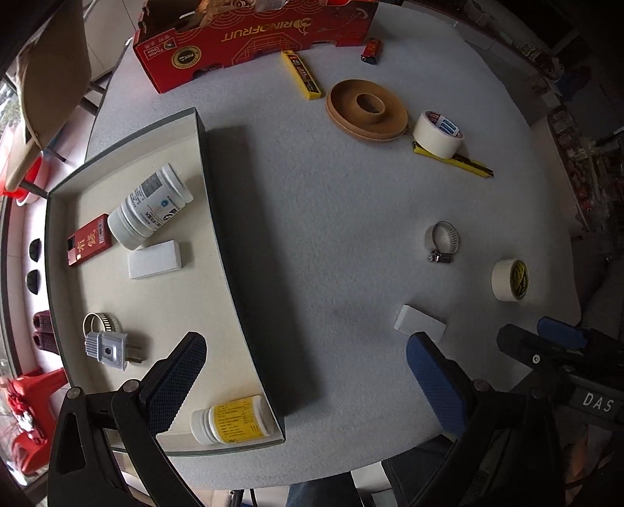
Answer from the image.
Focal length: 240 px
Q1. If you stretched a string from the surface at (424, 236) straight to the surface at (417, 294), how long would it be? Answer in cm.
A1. ~5.6 cm

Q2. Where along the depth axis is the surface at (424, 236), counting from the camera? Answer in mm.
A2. ~207 mm

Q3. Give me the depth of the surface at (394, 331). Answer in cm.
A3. ~19.7 cm

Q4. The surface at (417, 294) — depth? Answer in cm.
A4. ~20.1 cm

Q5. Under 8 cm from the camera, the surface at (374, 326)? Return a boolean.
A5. false

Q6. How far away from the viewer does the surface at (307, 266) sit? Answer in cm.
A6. ~19.4 cm

